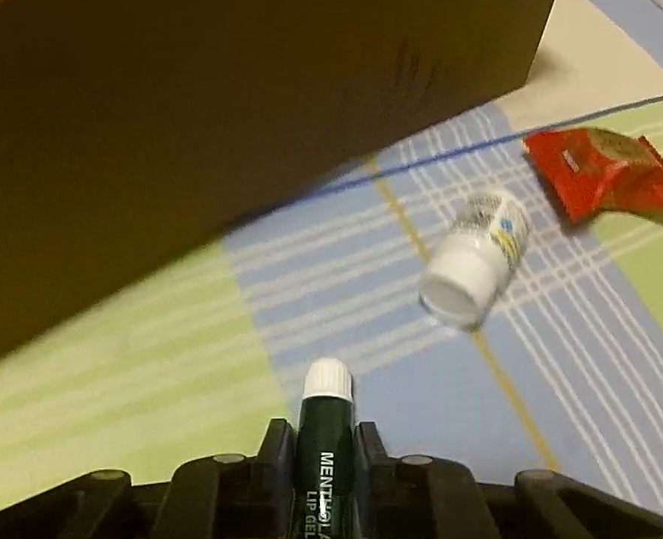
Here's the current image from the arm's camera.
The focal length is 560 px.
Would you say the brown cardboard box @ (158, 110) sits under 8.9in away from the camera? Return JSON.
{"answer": true}

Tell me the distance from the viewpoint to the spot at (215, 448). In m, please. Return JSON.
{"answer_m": 0.161}

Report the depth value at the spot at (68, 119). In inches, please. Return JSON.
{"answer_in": 5.0}

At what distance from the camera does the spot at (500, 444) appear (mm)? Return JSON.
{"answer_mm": 165}

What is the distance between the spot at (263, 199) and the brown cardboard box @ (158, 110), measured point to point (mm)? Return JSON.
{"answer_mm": 69}

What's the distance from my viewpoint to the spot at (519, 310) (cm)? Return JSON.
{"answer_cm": 19.3}

